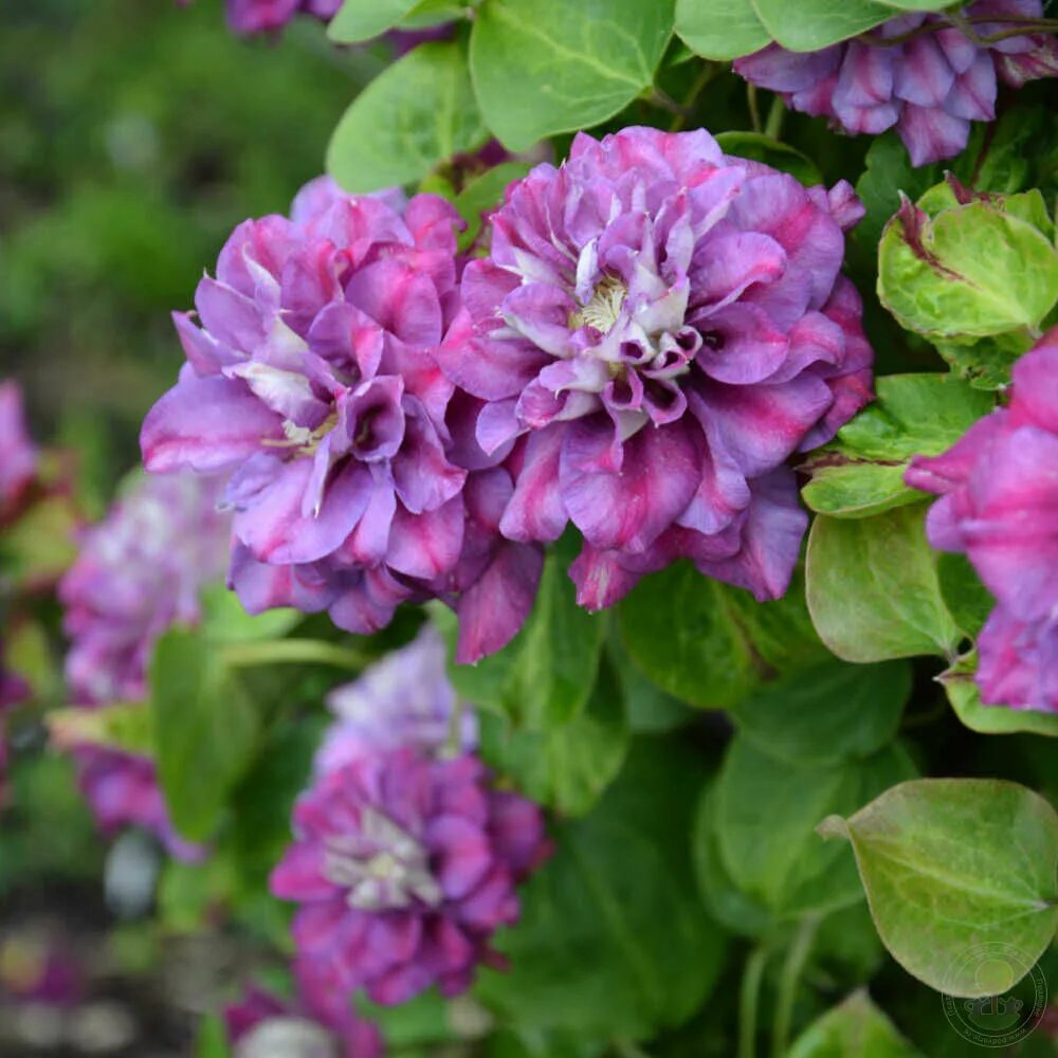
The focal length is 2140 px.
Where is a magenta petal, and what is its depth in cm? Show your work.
Pixel: (205, 426)
Edges: (140, 440), (273, 412)
Size in pixels = √((273 − 140)² + (440 − 412)²) = 136 px
Actual size ≈ 3.1 cm
Depth = focal length × actual size ÷ size in pixels = 2140 × 3.1 ÷ 136 = 48.8 cm
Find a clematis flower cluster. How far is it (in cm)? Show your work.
Pixel: (662, 357)
Edges: (654, 568), (667, 137)
Size in pixels = √((667 − 654)² + (568 − 137)²) = 431 px
Actual size ≈ 9.1 cm
Depth = focal length × actual size ÷ size in pixels = 2140 × 9.1 ÷ 431 = 45.2 cm
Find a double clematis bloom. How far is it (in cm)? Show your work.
Pixel: (341, 416)
Edges: (281, 217), (468, 657)
Size in pixels = √((468 − 281)² + (657 − 217)²) = 478 px
Actual size ≈ 10.6 cm
Depth = focal length × actual size ÷ size in pixels = 2140 × 10.6 ÷ 478 = 47.5 cm
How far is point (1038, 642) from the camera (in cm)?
40.9
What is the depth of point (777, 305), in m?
0.452
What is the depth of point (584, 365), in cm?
44.1
